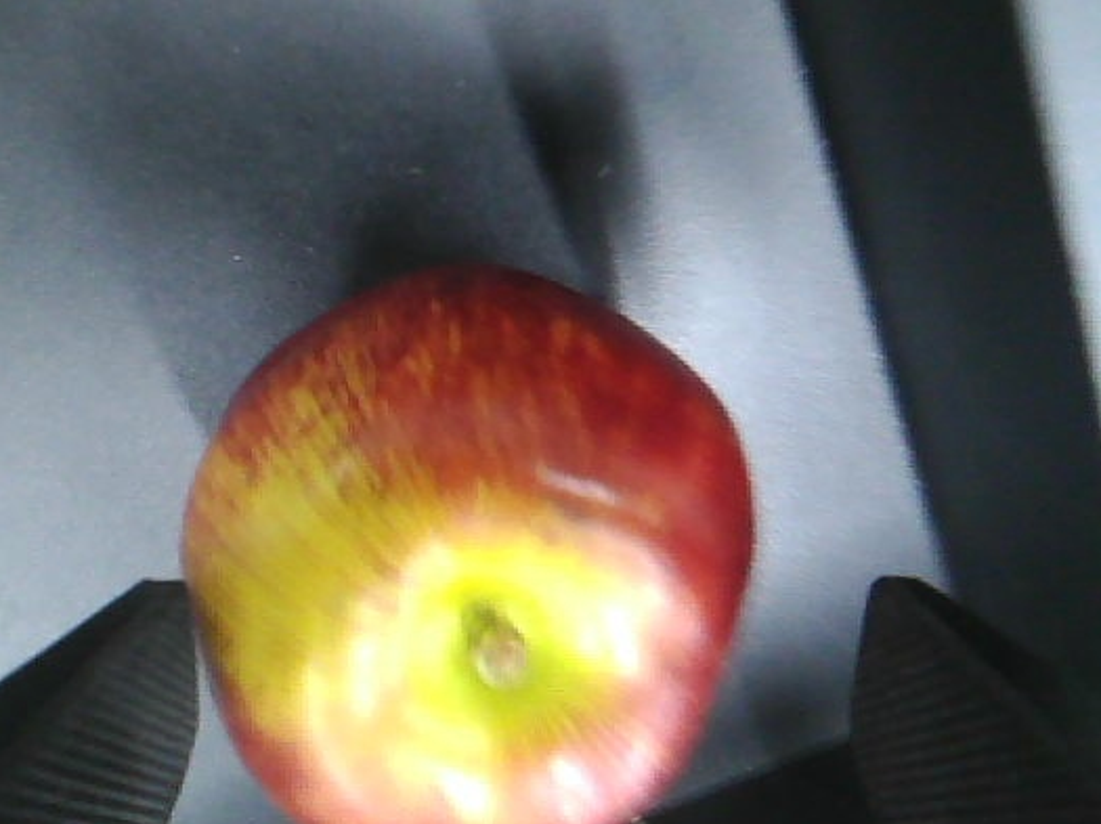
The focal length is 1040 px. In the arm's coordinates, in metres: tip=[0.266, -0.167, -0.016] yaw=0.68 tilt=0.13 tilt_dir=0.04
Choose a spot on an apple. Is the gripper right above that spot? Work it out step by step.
Apple: pixel (468, 548)
Going straight down, the gripper lands at: (521, 663)
Gap right in the image ~ -0.007 m
Gap up in the image ~ 0.018 m
Image right, in the arm's axes = (cos(yaw), sin(yaw)) = (cos(0.68), sin(0.68)) = (0.778, 0.629)
Image up, in the arm's axes = (-sin(yaw), cos(yaw)) = (-0.629, 0.778)
Move = gap right * image right + gap up * image up = -0.007 * (0.778, 0.629) + 0.018 * (-0.629, 0.778) = (-0.017, 0.010) m
New position = tip + move = (0.266, -0.167) + (-0.017, 0.010) = (0.249, -0.157) m
Distance to move = sqrt((-0.017)**2 + 0.010**2) = 0.01972 m
Lined up (within 0.02 m)? 0.01972 < 0.02, so yes
